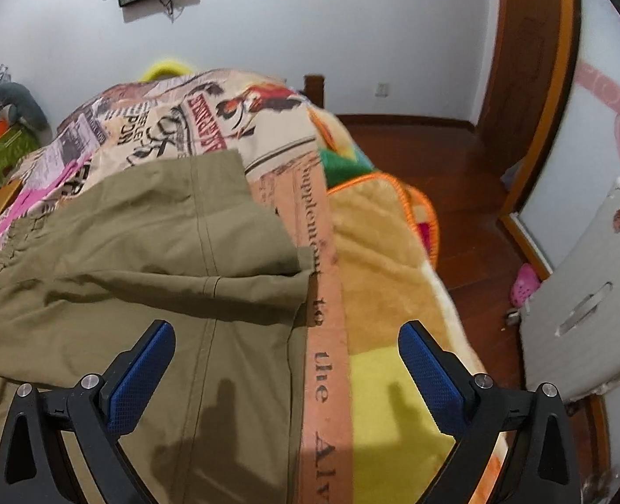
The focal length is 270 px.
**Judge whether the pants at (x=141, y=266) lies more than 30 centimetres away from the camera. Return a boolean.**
false

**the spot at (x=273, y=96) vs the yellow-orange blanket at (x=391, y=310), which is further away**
the spot at (x=273, y=96)

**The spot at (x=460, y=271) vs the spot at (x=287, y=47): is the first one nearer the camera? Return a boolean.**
true

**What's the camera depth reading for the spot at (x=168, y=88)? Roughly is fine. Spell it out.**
fifty-four centimetres

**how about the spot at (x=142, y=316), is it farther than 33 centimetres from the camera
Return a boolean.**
false

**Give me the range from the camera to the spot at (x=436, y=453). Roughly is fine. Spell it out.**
fourteen centimetres

